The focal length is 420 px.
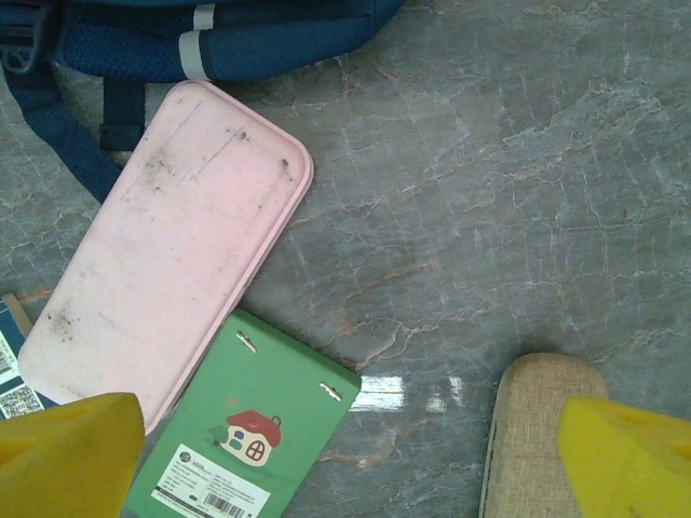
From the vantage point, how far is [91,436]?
2.94 inches

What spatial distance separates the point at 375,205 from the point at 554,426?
0.535 ft

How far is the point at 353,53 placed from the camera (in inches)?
9.84

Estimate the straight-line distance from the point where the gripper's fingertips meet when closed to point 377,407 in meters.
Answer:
0.190

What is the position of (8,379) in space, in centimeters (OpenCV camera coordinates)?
(-21.2, 7.7, 26.0)

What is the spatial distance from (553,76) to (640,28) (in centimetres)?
5.8

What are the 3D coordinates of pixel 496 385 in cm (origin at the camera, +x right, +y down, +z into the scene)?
(9.4, 8.4, 27.0)

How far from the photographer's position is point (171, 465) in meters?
0.260

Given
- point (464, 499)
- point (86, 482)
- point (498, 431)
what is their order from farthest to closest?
1. point (464, 499)
2. point (498, 431)
3. point (86, 482)

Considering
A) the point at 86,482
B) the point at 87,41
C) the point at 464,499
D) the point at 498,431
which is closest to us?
the point at 86,482

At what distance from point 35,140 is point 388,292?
0.774 ft

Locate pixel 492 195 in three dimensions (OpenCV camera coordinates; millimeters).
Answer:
(88, -37, 258)

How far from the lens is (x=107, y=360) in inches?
9.37

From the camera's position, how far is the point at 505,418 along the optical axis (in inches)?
9.63

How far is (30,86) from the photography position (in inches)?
9.21

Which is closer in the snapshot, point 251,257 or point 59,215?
point 251,257

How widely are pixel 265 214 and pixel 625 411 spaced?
18.6cm

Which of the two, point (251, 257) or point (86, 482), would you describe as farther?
point (251, 257)

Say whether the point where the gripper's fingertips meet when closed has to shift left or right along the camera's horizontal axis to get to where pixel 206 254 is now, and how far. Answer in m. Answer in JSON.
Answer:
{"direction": "left", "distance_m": 0.079}

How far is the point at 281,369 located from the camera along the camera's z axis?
25.1cm

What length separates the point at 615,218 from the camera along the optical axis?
0.260m

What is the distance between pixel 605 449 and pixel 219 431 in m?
0.232

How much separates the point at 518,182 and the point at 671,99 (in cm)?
10.4

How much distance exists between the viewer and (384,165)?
0.842ft

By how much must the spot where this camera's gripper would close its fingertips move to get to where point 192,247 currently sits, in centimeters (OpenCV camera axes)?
(-8.7, -3.9, 13.8)

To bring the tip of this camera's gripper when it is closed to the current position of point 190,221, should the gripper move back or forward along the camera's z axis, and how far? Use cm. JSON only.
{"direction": "forward", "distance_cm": 13.6}

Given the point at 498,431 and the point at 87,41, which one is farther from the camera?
the point at 498,431
